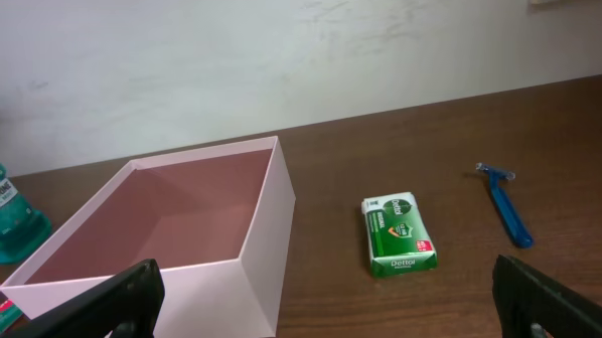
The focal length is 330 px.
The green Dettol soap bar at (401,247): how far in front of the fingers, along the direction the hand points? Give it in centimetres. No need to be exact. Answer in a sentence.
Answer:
Depth-wise, along the approach, the green Dettol soap bar at (401,247) lies in front of the fingers by 16 cm.
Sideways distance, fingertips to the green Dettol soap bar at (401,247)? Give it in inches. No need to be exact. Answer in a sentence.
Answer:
Centering the tool tip on the green Dettol soap bar at (401,247) calls for a sideways translation of 3 in right.
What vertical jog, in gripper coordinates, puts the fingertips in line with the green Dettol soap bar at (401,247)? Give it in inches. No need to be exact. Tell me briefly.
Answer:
Go 5 in down.
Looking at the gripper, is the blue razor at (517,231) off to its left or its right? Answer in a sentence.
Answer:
The blue razor at (517,231) is positioned to the gripper's right.
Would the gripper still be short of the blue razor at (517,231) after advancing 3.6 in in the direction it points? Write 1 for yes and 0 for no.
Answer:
1
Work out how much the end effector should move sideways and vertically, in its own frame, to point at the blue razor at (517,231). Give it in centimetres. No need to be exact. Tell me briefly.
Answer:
You'd move 18 cm right and 12 cm down.
